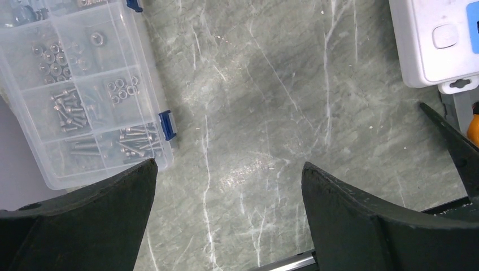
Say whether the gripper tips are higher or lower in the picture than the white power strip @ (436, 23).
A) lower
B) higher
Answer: A)
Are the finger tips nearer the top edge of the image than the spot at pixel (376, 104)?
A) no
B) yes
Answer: A)
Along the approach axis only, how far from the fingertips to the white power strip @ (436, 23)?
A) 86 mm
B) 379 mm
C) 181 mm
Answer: A)
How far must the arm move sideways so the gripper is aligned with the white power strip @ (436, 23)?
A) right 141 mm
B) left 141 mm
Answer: A)
